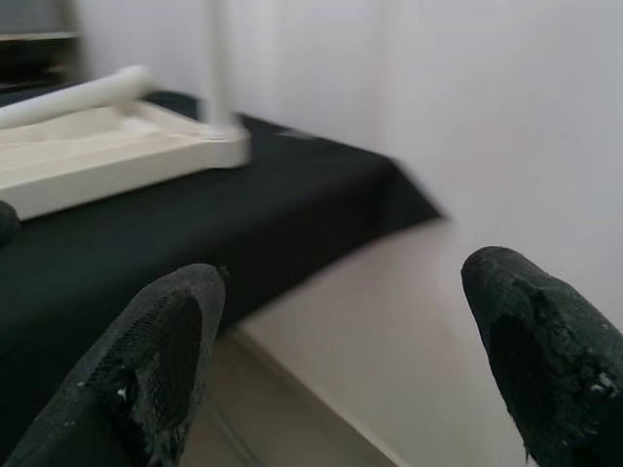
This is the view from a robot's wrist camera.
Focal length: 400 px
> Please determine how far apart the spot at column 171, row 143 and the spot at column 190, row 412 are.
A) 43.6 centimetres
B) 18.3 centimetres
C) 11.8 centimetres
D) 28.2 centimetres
A
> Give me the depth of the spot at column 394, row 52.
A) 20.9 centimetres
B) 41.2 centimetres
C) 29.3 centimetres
B
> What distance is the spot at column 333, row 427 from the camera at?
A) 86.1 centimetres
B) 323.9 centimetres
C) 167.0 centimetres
A
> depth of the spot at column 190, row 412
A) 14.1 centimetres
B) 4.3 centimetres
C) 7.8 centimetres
C
